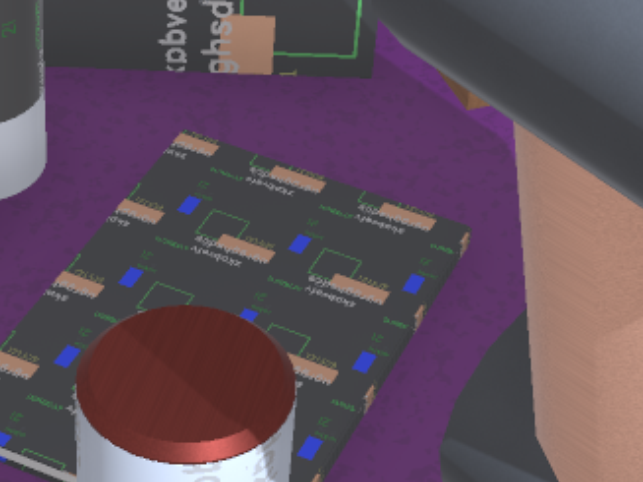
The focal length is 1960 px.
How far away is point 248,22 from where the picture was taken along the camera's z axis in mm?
885

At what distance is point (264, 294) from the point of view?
780 mm

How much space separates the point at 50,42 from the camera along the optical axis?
88.9cm

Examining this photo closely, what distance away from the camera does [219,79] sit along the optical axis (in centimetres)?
90.0

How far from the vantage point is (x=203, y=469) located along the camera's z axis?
567 millimetres

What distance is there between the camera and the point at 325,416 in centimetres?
73.2

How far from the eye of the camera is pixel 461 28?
1.317 ft

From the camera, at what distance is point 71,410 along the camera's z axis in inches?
28.58
